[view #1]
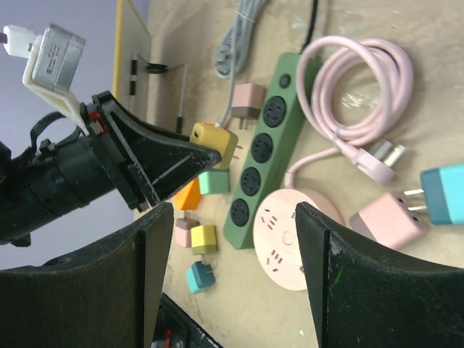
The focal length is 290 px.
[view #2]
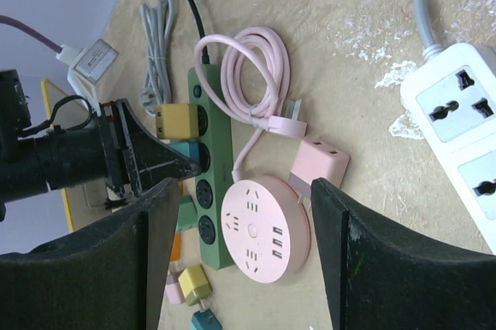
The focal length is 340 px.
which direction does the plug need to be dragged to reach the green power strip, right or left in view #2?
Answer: left
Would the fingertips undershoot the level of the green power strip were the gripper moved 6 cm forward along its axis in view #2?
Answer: yes
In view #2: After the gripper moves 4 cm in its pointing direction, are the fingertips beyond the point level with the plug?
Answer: no
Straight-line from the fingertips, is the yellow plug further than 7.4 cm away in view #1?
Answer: yes
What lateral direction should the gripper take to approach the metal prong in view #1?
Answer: right
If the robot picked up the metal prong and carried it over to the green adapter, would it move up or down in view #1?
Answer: up
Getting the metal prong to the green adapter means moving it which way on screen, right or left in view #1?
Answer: left
